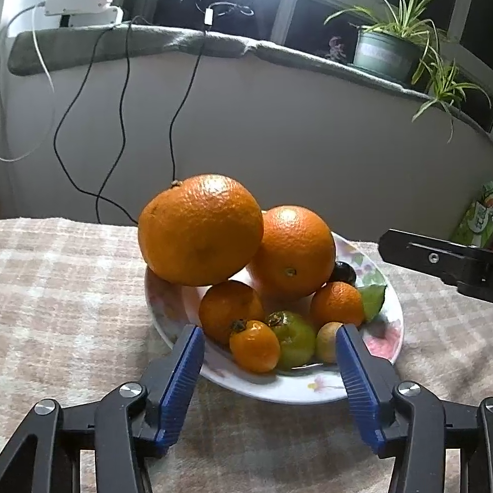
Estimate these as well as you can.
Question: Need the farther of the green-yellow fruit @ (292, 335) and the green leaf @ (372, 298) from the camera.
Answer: green leaf

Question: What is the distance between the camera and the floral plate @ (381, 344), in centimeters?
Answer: 18.4

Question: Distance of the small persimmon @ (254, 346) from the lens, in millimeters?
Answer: 149

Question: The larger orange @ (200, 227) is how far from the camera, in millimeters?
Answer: 149

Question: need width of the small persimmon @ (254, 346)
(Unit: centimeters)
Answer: 2.5

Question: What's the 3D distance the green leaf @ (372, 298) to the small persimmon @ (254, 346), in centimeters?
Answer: 9.1

